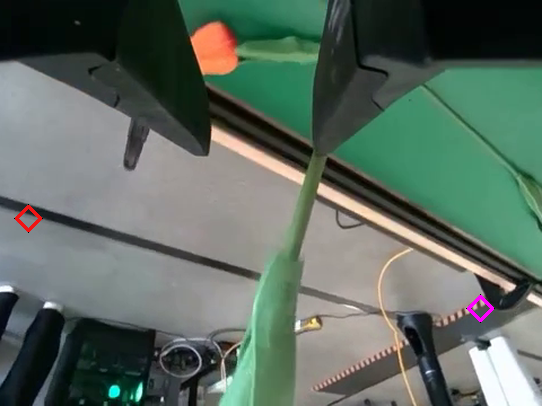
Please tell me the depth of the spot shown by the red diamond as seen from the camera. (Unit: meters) 1.64
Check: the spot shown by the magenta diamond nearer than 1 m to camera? No
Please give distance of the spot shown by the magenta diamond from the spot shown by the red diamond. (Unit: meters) 2.77
